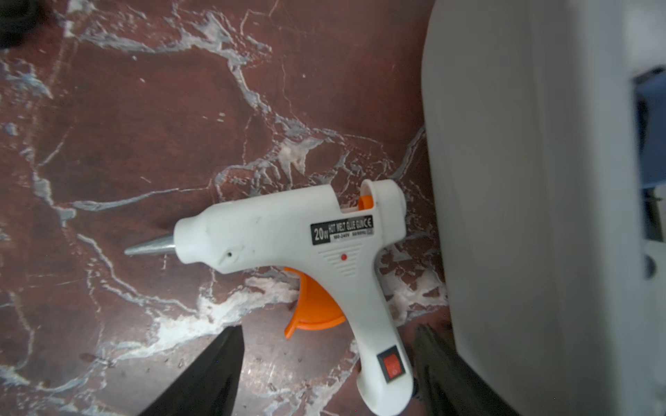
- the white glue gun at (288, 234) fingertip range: 0.043 meters
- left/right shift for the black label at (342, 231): Right by 0.006 meters
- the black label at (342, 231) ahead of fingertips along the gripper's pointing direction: 0.028 meters
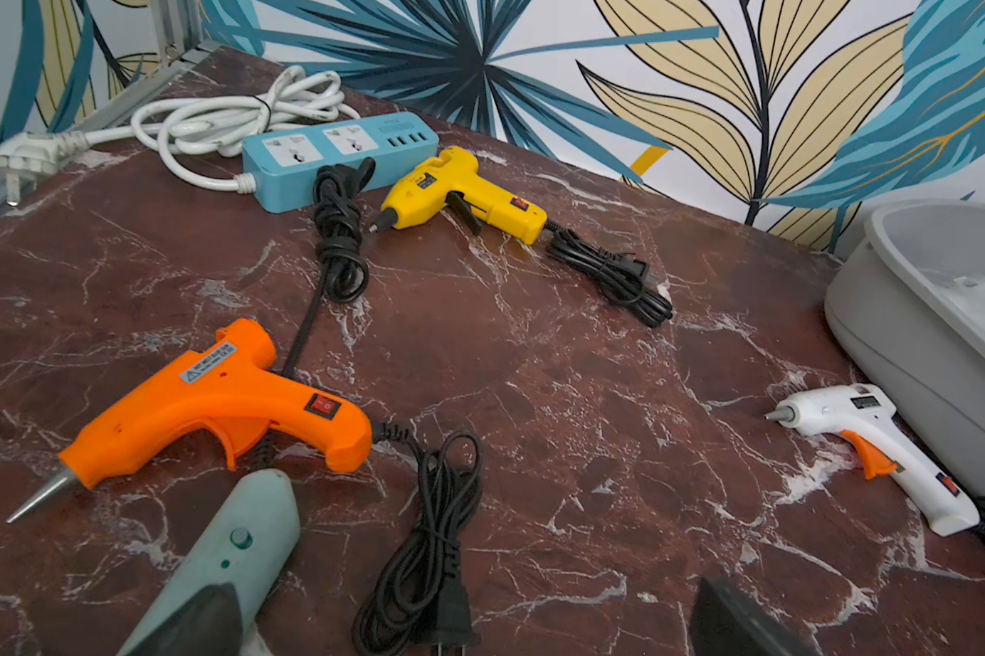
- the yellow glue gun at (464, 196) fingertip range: 0.344 meters
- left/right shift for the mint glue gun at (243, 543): Left by 0.092 meters
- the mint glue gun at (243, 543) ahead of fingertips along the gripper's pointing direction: 0.077 meters
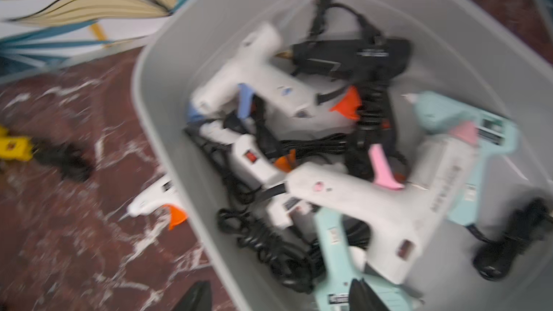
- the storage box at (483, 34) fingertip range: 0.287 meters
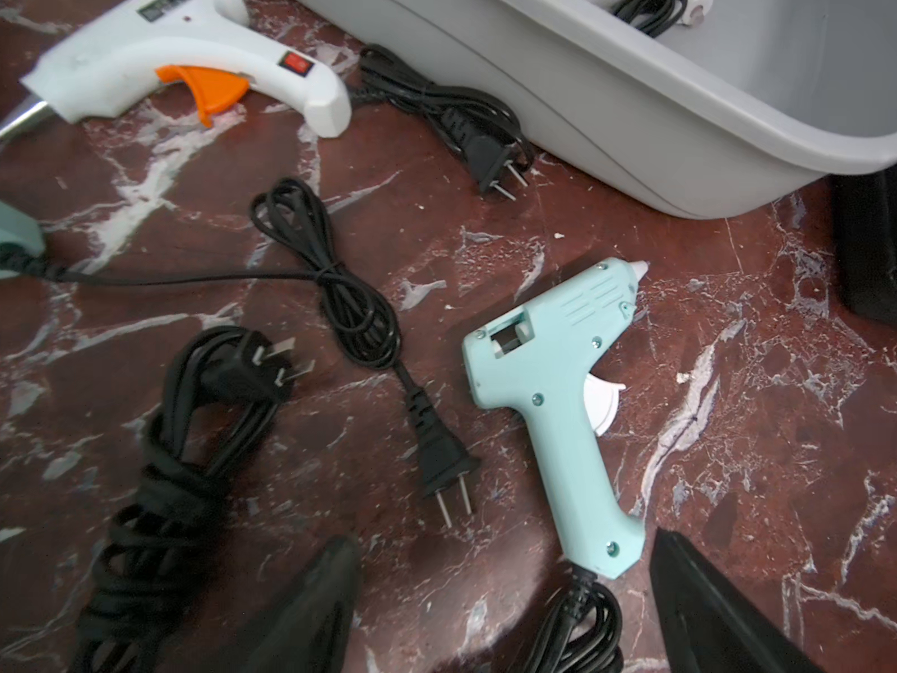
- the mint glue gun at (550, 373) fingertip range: 0.084 meters
